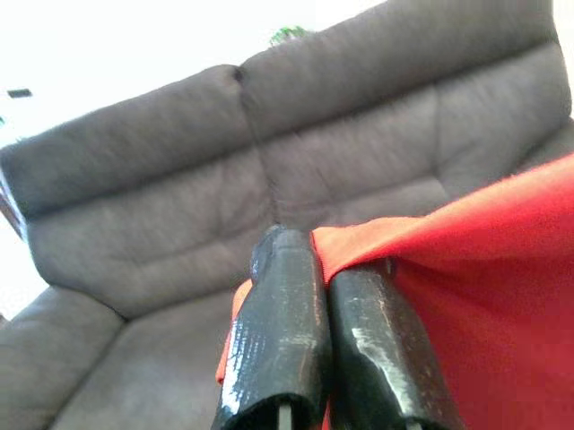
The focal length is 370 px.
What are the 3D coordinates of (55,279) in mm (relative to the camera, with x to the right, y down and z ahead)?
(-604, 168, 928)

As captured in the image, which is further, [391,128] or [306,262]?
[391,128]

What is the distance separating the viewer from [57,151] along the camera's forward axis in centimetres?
87.6

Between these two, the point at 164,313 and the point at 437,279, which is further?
the point at 164,313

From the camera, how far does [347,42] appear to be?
0.79 m

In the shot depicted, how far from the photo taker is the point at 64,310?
2.819 ft

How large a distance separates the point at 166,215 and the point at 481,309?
0.87 metres

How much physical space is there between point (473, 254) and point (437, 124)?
816mm

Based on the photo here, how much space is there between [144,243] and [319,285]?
0.90 metres

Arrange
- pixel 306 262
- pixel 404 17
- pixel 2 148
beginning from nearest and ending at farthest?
pixel 306 262 → pixel 404 17 → pixel 2 148

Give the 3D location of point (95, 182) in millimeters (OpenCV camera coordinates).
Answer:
(-479, -76, 890)

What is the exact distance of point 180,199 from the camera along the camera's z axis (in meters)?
0.88

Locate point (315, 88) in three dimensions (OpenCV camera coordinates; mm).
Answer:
(53, -278, 812)

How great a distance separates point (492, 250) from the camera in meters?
0.07

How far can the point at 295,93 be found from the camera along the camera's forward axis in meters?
0.82

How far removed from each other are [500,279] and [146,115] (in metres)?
0.89

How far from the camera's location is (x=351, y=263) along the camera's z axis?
0.234 feet

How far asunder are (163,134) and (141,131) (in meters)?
0.05

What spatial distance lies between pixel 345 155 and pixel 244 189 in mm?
251

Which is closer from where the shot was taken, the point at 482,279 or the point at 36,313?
the point at 482,279

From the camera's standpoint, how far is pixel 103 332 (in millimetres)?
855

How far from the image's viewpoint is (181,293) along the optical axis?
881 millimetres

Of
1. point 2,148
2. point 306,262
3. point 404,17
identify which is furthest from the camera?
point 2,148
